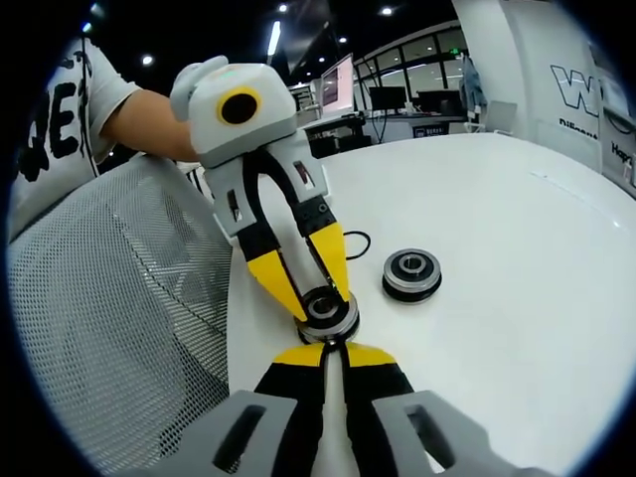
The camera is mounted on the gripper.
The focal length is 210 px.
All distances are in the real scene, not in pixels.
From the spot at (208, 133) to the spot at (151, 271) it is 12.7 cm.
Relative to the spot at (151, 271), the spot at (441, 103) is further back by 158.4 cm.
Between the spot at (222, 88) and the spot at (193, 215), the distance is 20.5 cm.
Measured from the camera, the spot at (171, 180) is 23.4 cm away.
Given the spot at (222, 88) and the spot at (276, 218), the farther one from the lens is the spot at (276, 218).
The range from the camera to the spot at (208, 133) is 10.5 cm.
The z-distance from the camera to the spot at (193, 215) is 24.5 cm.
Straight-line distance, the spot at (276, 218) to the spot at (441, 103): 250.5 cm.
